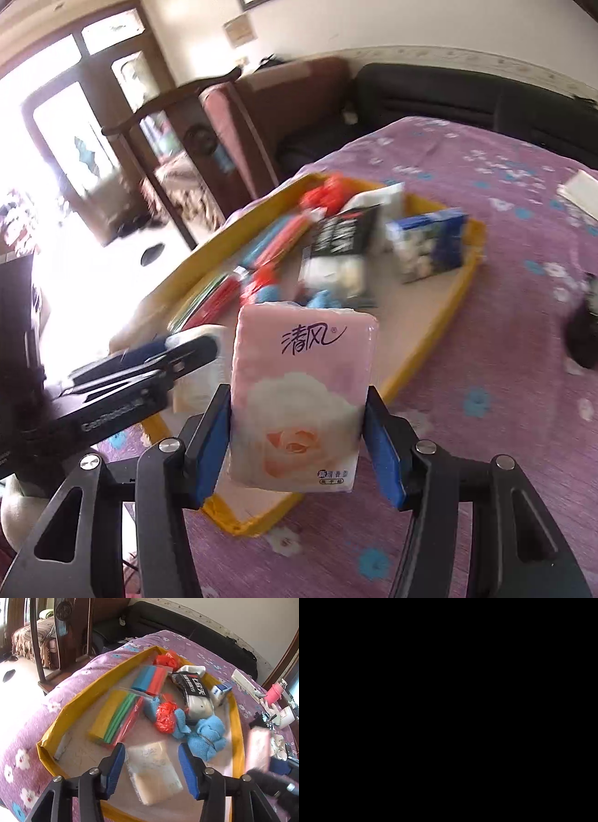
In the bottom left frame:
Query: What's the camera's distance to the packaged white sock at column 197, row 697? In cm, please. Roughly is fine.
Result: Relative to the camera, the packaged white sock at column 197, row 697 sits at a depth of 20 cm.
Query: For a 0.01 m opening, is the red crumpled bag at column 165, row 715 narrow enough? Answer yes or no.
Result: no
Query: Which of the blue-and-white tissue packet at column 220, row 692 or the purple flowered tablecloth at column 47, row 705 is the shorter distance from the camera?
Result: Comparing how far the blue-and-white tissue packet at column 220, row 692 and the purple flowered tablecloth at column 47, row 705 are from the camera, the nearer is the purple flowered tablecloth.
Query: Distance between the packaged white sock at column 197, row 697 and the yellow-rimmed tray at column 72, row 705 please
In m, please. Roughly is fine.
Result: A string stretched from the packaged white sock at column 197, row 697 to the yellow-rimmed tray at column 72, row 705 would measure 0.18 m.
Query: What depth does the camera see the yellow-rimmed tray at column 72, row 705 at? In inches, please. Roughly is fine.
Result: From the viewpoint of this photo, the yellow-rimmed tray at column 72, row 705 is 5 in away.
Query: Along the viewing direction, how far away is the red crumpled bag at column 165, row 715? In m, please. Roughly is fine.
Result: The estimated depth of the red crumpled bag at column 165, row 715 from the camera is 0.17 m.
